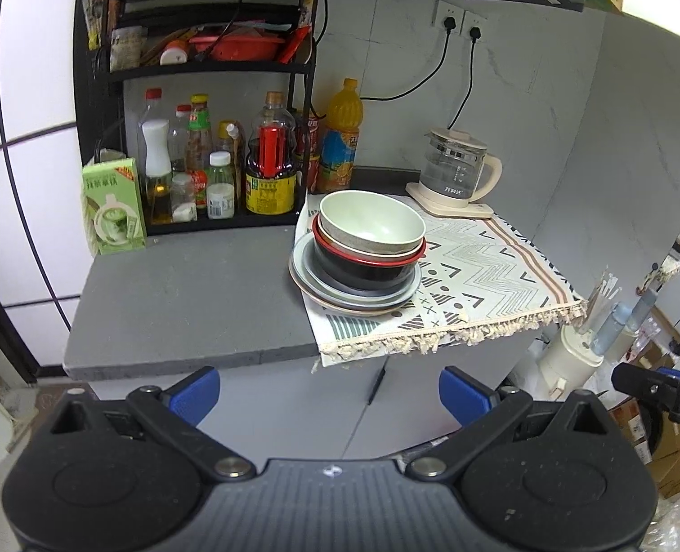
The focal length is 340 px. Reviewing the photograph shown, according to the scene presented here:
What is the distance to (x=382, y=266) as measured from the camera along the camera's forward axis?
1.344 ft

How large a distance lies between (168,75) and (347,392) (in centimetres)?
72.4

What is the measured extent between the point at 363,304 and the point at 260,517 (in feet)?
1.292

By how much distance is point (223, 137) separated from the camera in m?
0.565

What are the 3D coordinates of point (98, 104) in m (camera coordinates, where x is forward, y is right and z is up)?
(0.453, -0.458, 0.336)

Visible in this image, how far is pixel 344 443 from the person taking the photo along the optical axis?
75.4 centimetres

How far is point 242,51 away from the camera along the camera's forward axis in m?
0.441

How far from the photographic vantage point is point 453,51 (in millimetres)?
697

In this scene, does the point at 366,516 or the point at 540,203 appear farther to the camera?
the point at 540,203

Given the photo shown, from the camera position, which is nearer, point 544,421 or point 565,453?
point 565,453

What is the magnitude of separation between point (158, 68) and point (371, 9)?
486 mm

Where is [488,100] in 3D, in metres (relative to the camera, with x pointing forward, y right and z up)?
(0.825, 0.441, 0.523)

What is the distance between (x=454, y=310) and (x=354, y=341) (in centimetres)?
18.5

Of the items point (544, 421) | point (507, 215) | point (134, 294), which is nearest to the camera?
point (544, 421)

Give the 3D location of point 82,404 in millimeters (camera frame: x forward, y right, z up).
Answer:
(68, -72, -35)

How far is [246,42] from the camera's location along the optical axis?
43.6 centimetres

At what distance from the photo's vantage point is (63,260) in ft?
2.336

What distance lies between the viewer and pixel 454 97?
791mm

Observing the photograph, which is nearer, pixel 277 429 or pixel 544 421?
pixel 544 421

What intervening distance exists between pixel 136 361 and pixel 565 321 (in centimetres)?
80.6

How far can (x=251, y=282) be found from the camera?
504 millimetres

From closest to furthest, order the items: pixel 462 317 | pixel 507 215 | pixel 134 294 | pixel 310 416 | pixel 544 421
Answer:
1. pixel 544 421
2. pixel 134 294
3. pixel 462 317
4. pixel 310 416
5. pixel 507 215

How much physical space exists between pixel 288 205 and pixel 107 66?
45.7cm
